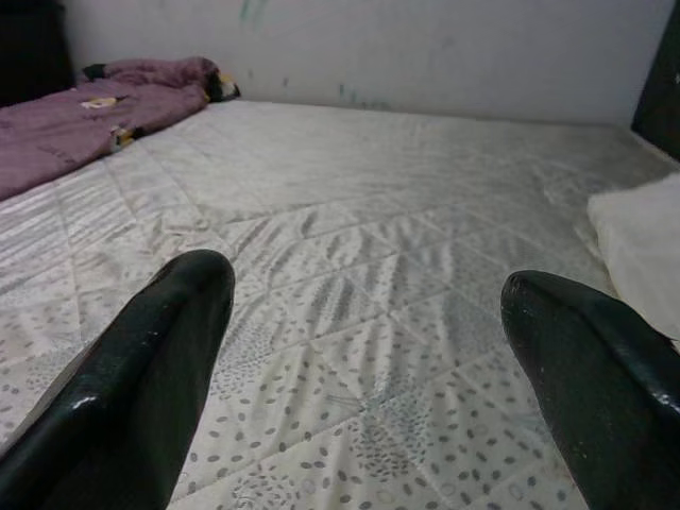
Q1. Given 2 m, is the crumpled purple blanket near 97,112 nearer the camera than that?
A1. Yes

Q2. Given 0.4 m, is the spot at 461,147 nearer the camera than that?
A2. No

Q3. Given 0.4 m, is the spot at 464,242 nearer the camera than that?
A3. No

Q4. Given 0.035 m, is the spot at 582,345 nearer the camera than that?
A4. No

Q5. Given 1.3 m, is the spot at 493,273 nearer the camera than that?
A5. Yes

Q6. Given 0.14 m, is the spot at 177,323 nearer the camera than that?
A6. Yes

